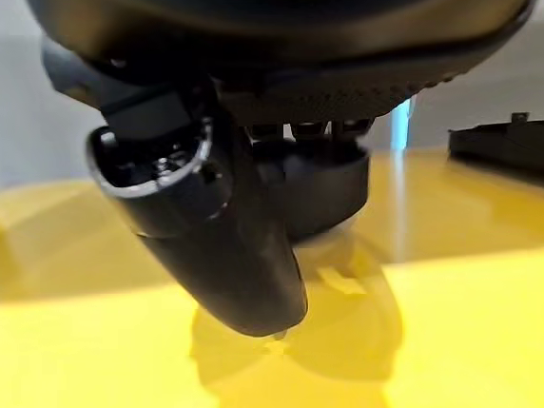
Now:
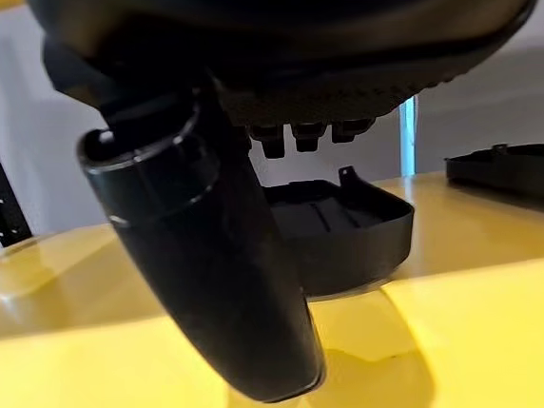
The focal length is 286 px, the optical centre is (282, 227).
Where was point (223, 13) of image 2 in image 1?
on the gripper
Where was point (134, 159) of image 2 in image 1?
on the gripper
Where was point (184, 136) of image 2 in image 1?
on the gripper
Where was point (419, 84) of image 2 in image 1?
on the gripper
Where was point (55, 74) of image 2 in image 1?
on the gripper
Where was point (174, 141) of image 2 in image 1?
on the gripper
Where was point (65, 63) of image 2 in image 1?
on the gripper
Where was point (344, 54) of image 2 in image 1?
on the gripper
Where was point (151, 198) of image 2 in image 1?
on the gripper
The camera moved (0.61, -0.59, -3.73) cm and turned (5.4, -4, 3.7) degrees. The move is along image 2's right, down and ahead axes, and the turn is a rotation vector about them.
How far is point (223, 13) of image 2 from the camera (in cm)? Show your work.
Match in image 1: it moves with the camera, so can't triangulate
Estimated depth ~ 4.2 cm
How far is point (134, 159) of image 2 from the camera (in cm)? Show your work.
Match in image 1: it moves with the camera, so can't triangulate
Estimated depth ~ 5.0 cm
